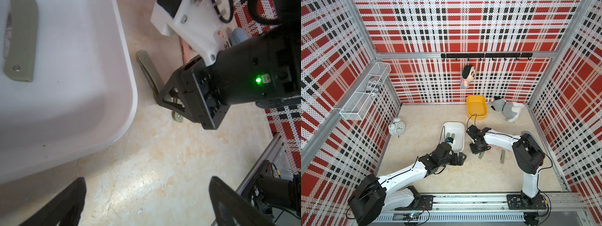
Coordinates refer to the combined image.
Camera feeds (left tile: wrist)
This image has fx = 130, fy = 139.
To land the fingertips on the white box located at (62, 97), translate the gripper 0.10 m to the left, 0.03 m up and 0.08 m forward.
